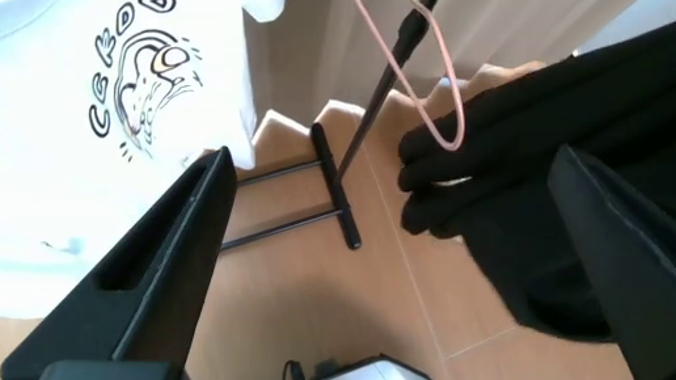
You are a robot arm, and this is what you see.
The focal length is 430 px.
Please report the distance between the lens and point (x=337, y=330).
~4.0 ft.

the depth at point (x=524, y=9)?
~3.4 ft.

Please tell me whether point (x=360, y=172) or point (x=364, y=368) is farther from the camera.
Point (x=360, y=172).

